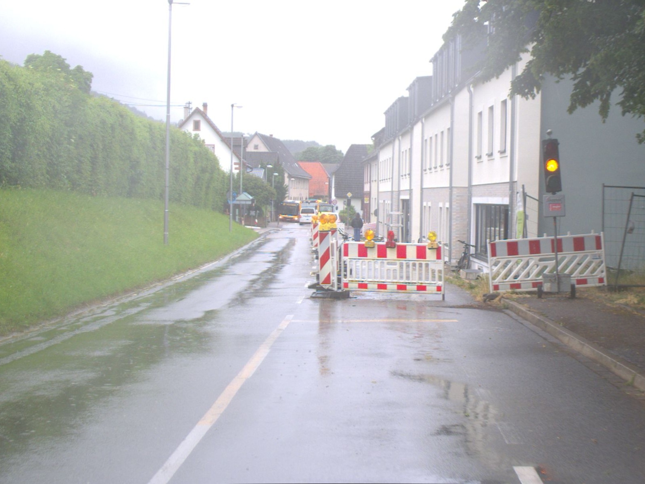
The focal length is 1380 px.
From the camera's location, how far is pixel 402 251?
26331 mm

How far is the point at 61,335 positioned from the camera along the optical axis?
21.8m

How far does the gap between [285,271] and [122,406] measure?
52.3 ft

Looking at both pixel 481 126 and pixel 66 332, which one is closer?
pixel 66 332

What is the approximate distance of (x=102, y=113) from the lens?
4692 centimetres

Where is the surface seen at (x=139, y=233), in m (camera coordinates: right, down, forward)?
(-4.93, -0.24, 37.28)

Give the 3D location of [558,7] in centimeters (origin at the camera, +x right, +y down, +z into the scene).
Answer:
(389, -385, 2276)

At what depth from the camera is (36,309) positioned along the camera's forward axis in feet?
65.9

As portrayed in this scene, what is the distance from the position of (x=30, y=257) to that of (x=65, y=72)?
59.1ft

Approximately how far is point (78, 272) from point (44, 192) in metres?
8.54

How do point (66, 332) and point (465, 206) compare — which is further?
point (465, 206)

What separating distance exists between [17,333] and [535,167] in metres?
17.4

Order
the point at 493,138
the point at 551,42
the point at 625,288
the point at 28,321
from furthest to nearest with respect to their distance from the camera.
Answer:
the point at 493,138
the point at 551,42
the point at 625,288
the point at 28,321

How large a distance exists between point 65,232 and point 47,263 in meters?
4.37

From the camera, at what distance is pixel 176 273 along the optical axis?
1369 inches

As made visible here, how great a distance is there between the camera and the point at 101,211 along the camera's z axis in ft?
119

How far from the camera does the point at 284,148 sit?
26.4 metres

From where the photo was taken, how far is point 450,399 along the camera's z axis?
26472mm

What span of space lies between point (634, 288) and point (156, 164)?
37.5 m

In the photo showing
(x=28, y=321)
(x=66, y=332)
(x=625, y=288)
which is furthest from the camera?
(x=625, y=288)

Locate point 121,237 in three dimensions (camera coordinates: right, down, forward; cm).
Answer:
(-504, -10, 3476)

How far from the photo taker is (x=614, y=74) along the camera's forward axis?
2269 cm

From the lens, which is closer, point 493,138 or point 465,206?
point 493,138
